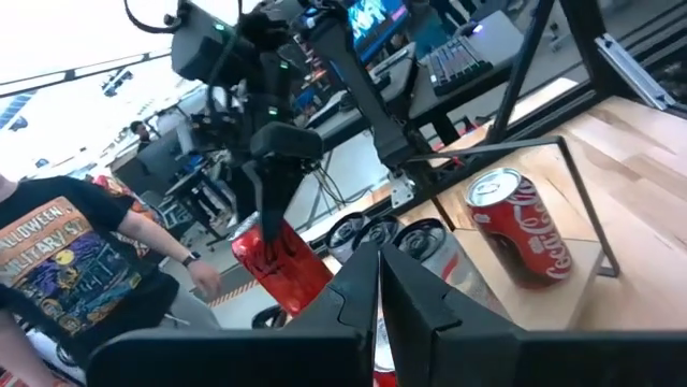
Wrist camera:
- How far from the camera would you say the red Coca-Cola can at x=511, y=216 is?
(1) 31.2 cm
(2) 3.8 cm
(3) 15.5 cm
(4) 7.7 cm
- 1
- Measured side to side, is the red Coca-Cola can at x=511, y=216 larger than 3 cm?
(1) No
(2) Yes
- 2
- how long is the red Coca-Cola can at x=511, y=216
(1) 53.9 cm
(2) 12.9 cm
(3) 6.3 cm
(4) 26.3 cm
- 2
